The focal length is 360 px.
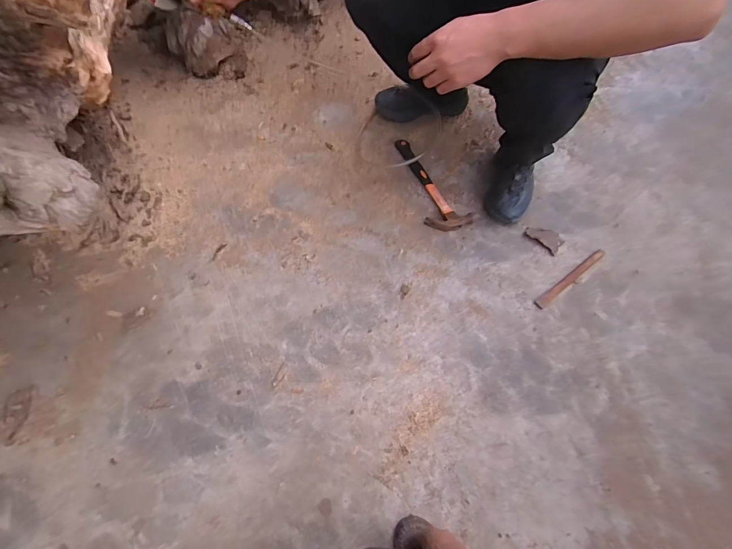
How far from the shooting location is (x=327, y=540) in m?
0.63

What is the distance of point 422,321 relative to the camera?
0.83 metres

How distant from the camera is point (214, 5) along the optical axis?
93.9 cm

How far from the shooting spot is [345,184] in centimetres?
98.7

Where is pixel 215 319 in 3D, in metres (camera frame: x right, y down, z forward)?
(-0.331, 0.099, 0.804)

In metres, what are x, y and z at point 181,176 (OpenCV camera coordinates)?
(-0.495, -0.263, 0.975)

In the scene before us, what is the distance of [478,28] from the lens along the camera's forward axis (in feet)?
1.68

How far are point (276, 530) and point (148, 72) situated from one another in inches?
51.75

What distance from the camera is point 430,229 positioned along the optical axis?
93.6 cm

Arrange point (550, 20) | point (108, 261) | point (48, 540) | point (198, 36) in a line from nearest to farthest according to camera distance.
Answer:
point (550, 20), point (48, 540), point (108, 261), point (198, 36)

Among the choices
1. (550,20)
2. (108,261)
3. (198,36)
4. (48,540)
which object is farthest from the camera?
(198,36)

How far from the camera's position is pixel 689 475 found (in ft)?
2.38

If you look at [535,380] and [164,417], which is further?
[535,380]

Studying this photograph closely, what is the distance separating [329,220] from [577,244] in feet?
2.18

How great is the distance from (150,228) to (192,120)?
385 millimetres

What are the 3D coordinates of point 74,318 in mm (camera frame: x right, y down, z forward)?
(-635, 96, 795)

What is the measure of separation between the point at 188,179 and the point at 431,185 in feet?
2.14

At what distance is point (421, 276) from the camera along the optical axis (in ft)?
2.90

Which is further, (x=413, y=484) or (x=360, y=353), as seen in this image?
(x=360, y=353)

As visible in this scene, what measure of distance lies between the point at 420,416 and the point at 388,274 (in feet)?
1.06

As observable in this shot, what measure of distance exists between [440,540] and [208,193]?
904 millimetres

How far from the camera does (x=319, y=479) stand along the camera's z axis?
0.68 m

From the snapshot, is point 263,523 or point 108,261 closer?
point 263,523
